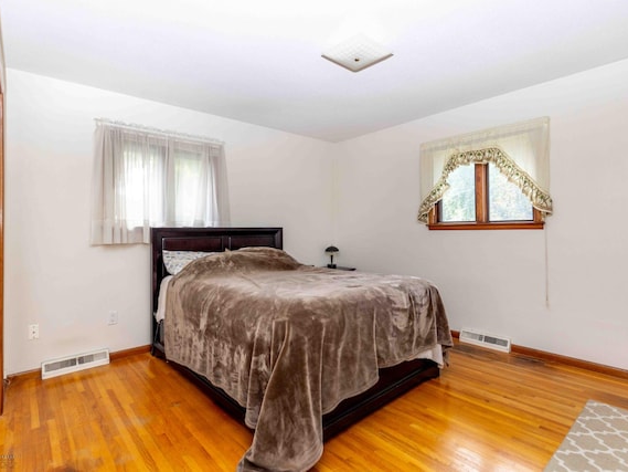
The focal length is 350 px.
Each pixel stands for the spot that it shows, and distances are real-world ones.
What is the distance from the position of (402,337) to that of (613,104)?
2529 millimetres

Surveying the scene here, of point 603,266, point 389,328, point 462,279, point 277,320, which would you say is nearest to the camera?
point 277,320

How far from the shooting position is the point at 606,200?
2.86 metres

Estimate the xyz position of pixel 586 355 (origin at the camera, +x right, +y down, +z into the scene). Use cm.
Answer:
(225, 99, 296)

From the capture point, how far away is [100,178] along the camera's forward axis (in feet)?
9.70

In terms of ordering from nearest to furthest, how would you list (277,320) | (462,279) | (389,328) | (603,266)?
(277,320), (389,328), (603,266), (462,279)

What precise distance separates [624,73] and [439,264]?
2187 millimetres

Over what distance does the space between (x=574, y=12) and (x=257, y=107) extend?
102 inches

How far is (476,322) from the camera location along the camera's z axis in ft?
11.9

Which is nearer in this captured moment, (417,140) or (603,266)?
(603,266)

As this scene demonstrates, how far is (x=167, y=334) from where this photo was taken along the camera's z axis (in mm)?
2727

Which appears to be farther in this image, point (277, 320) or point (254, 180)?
point (254, 180)

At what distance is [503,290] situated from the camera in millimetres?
3428

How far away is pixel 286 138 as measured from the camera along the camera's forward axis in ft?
14.7

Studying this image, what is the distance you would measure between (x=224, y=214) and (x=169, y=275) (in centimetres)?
91

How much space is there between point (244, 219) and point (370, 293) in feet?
7.27

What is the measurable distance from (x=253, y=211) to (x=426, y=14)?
2.64m

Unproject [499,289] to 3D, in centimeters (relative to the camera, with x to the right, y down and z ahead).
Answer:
(180, 52, 346)

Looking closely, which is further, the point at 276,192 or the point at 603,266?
the point at 276,192

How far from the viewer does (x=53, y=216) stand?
278 centimetres

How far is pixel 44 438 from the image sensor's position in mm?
1863

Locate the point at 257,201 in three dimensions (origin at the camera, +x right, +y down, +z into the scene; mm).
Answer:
(-679, -410, 4157)

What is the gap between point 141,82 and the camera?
2.91 m
